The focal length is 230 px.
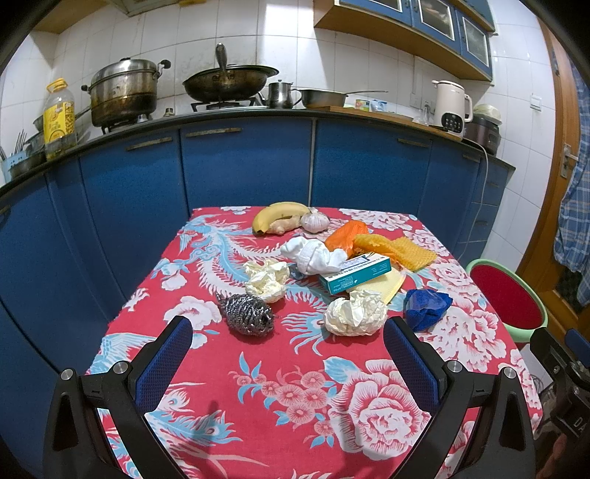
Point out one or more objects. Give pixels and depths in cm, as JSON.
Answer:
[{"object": "white wad", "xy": [312, 255], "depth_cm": 28.7}, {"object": "teal box", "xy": [354, 275], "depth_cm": 27.0}, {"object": "blue cloth", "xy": [426, 303], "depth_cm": 23.1}, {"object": "garlic bulb", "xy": [314, 220], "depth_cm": 42.5}, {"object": "crumpled paper ball", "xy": [354, 312], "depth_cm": 21.2}, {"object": "banana", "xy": [278, 216], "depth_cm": 46.4}]

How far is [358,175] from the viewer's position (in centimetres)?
68.6

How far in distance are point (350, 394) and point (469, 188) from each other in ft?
3.589

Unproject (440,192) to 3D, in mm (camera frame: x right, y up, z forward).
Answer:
(632, 250, 779)

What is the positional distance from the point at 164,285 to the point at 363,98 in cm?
124.1

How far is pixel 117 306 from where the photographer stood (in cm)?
76.3

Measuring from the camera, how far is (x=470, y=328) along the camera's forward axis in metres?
0.229

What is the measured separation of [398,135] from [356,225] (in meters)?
0.485

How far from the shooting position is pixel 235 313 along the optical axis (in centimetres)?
22.2

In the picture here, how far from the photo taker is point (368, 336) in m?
0.237

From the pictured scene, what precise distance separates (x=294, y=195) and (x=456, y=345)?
59.0cm

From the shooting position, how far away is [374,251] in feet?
1.046

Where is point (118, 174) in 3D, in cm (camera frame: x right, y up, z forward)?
(-52.1, 23.6, 51.5)

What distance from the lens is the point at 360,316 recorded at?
0.210 metres

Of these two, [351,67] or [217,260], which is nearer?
[217,260]

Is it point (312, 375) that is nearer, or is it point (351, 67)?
point (312, 375)

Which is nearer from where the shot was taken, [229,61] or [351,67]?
[229,61]

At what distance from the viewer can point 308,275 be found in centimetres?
32.9
